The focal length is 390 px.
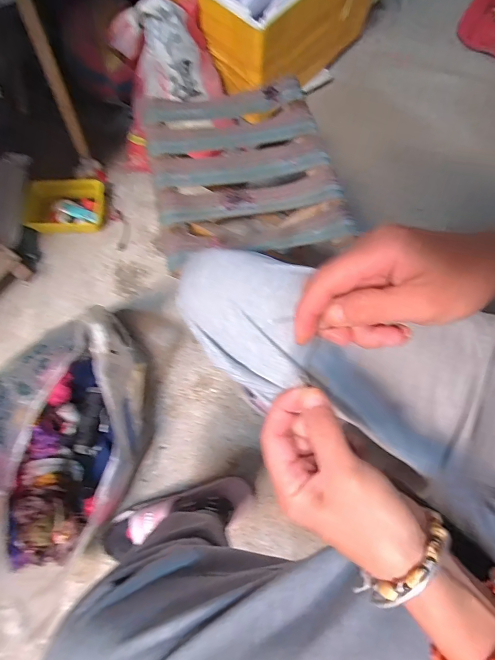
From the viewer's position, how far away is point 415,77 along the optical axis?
1.043 meters

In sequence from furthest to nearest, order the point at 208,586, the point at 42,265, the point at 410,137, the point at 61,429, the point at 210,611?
1. the point at 410,137
2. the point at 42,265
3. the point at 61,429
4. the point at 208,586
5. the point at 210,611

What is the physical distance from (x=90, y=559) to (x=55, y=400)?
0.903ft

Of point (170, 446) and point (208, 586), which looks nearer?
point (208, 586)

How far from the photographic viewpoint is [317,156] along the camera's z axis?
0.569 m

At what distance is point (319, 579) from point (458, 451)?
17.2cm

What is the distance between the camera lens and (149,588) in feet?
0.951

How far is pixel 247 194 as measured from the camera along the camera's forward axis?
1.867 feet

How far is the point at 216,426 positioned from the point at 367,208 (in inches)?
25.13

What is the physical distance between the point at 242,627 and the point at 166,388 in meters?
0.521

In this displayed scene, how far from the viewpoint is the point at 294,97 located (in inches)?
23.85

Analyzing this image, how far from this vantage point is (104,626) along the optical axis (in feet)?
0.838

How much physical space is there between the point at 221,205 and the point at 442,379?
0.367 m

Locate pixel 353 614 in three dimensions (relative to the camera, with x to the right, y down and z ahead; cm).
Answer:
(7.7, 20.7, 28.4)

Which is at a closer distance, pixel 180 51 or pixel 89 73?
pixel 180 51

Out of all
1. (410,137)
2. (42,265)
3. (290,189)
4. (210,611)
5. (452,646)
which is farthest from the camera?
(410,137)

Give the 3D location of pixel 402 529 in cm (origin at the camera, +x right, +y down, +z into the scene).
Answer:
(8.3, 10.7, 21.0)

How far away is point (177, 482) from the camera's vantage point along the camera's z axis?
0.692 metres

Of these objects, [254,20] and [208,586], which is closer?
[208,586]

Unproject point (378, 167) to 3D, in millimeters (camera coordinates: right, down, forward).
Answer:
(315, -392, 937)

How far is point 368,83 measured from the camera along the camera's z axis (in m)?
0.996

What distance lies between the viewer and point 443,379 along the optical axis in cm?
36.9

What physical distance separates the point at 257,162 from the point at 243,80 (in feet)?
1.388
